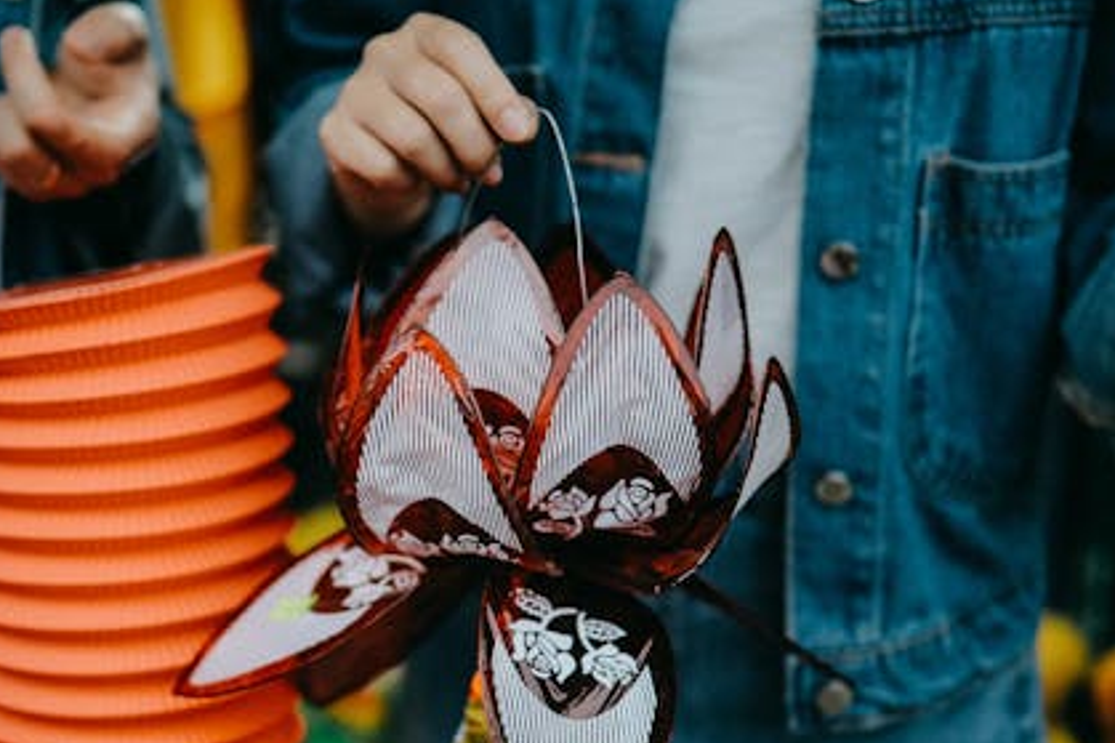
What depth does the camera see the white and red lantern petal located at (576, 715) at? Answer: That's 73.7cm.
What depth does the camera see the accordion-pleated lantern located at (110, 520) at? Answer: That's 82.3cm.
What depth does the camera see the lotus-shaped lantern located at (525, 515) at? Answer: That's 73.6cm.
What depth does the camera see the spot at (988, 456) at? Answer: That's 93.5cm.
